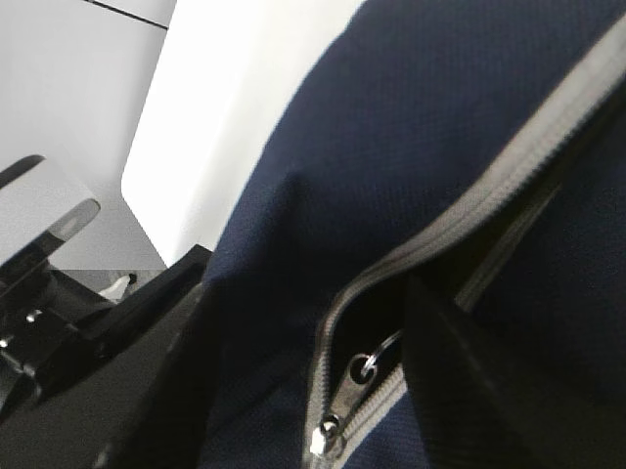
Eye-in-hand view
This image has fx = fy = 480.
- The point at (x=477, y=65): more than 200 millimeters from the lens or not? Answer yes or no.
= No
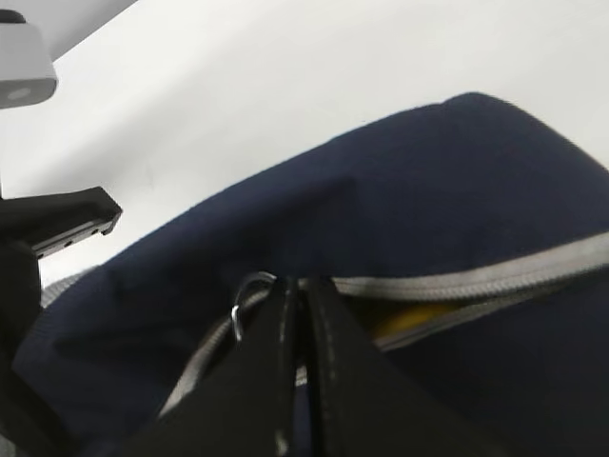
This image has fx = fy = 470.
- The point at (x=529, y=64): more than 200 millimeters from the lens or not? Answer yes or no.
= Yes
